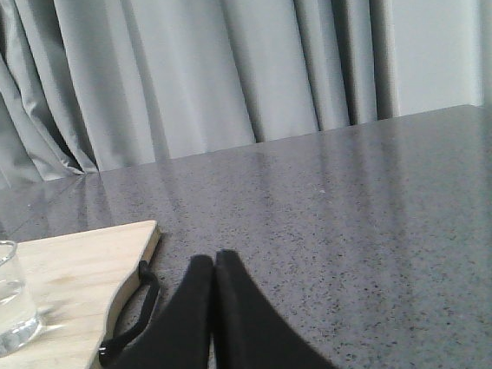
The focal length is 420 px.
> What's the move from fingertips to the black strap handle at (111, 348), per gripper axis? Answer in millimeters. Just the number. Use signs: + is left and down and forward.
[66, 131, 116]
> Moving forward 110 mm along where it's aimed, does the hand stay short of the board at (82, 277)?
Yes.
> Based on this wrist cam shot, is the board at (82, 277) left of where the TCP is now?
Yes.
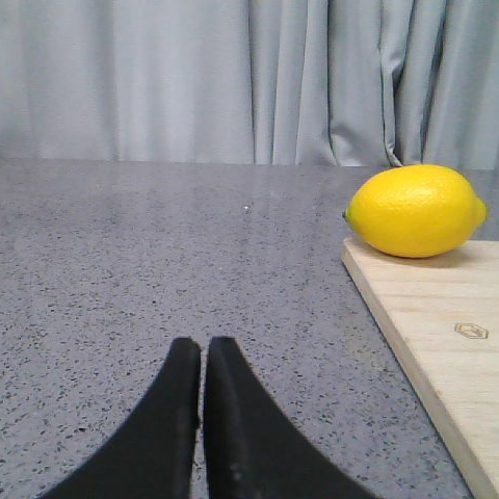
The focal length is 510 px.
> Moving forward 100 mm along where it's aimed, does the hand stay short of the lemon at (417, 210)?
Yes.
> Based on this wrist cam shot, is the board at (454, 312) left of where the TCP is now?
No.
